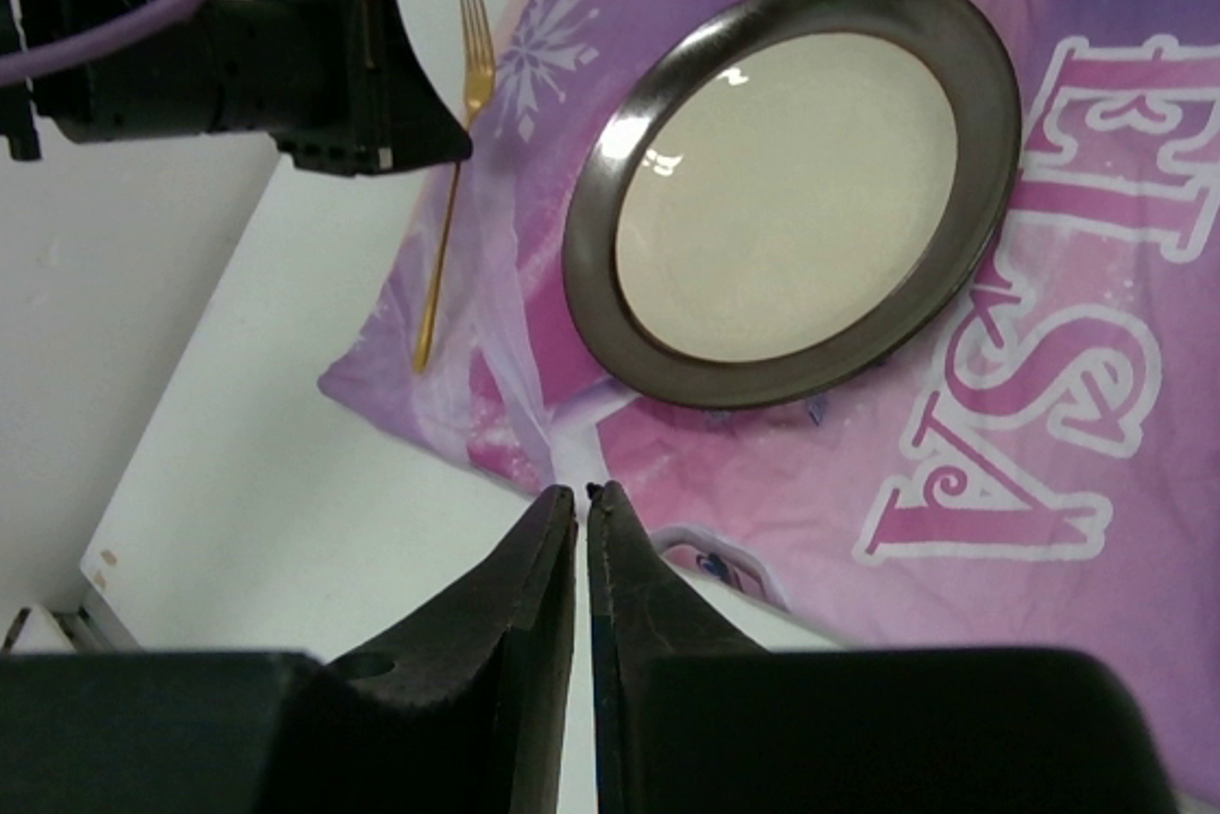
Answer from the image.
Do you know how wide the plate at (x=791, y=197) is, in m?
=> ~0.216 m
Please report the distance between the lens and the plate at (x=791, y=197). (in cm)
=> ~39.9 cm
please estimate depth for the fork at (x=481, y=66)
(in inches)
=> ~23.8 in
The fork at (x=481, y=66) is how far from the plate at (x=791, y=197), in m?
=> ~0.303 m
